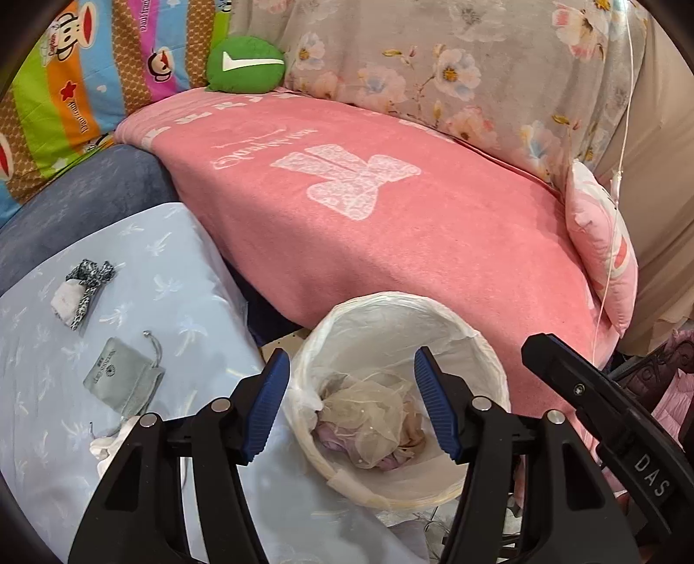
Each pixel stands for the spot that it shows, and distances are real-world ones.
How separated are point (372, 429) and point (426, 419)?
0.102 meters

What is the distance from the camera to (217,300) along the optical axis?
0.970ft

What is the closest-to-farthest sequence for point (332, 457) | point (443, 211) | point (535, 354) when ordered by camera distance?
point (535, 354)
point (332, 457)
point (443, 211)

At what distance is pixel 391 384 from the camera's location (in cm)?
41.6

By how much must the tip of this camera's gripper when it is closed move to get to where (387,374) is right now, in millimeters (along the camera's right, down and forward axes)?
(59, 120, 304)

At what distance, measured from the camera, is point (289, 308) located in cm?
48.1

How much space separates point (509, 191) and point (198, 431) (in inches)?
29.17

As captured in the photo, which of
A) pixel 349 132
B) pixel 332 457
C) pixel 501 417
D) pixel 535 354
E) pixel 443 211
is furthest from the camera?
pixel 349 132

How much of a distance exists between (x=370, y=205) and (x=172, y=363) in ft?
1.146

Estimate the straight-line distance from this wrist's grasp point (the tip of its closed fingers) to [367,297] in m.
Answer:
0.187

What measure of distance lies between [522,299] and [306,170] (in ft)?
1.353

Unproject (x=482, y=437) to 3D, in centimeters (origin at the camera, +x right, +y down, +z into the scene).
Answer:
(3.8, 4.4, 6.1)

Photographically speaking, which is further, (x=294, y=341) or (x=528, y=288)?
(x=294, y=341)

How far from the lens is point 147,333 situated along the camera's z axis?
24.0cm

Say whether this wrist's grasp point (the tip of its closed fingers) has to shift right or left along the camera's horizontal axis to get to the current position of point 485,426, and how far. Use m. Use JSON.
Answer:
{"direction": "right", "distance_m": 0.040}

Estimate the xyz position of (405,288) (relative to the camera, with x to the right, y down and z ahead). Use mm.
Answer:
(67, 6, 342)

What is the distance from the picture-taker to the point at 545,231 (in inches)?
19.12

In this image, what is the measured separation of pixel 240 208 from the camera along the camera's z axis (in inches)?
16.44

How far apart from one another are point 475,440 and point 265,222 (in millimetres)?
411

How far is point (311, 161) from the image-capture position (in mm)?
466

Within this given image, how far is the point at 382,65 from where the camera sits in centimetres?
68.2

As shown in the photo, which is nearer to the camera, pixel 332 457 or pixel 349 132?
pixel 332 457

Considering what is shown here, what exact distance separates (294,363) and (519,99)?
2.915 ft

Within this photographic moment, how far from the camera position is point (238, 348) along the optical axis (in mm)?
262

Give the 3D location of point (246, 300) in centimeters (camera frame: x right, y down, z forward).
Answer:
(-23.3, 3.7, 55.0)

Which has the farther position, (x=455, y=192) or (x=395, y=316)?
(x=455, y=192)

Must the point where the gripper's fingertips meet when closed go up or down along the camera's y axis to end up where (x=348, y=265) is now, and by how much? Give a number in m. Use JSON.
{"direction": "up", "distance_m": 0.060}
